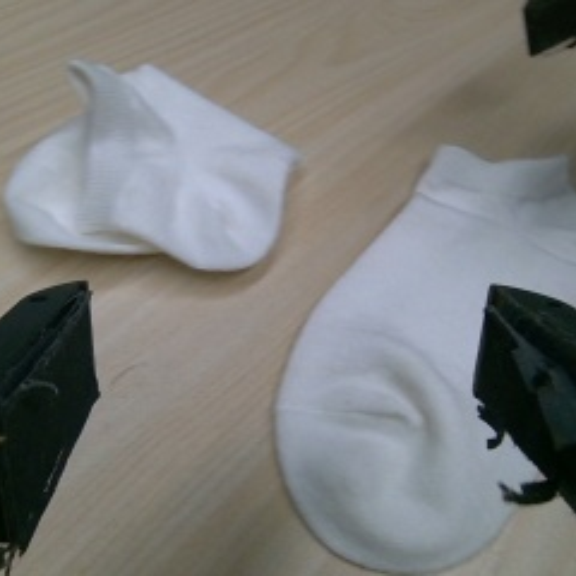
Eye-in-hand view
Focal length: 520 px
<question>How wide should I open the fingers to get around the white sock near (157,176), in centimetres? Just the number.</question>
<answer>8.9</answer>
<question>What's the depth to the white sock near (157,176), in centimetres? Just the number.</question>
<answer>18.2</answer>
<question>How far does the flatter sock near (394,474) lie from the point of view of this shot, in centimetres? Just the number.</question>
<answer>14.4</answer>
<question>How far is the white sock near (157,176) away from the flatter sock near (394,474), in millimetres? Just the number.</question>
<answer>122</answer>
